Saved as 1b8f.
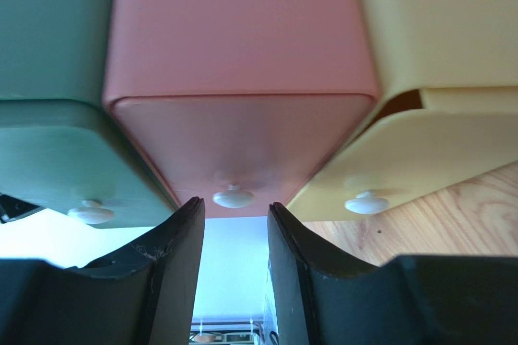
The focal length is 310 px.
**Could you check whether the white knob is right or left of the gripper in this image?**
right

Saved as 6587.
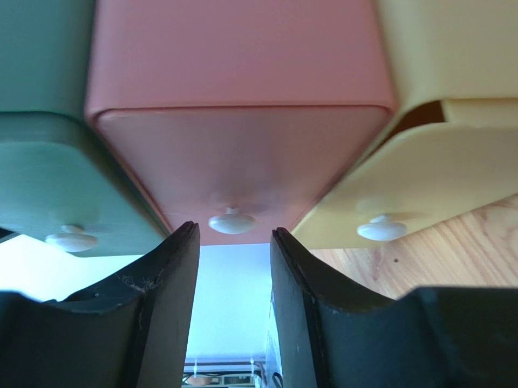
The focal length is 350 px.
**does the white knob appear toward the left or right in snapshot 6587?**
right

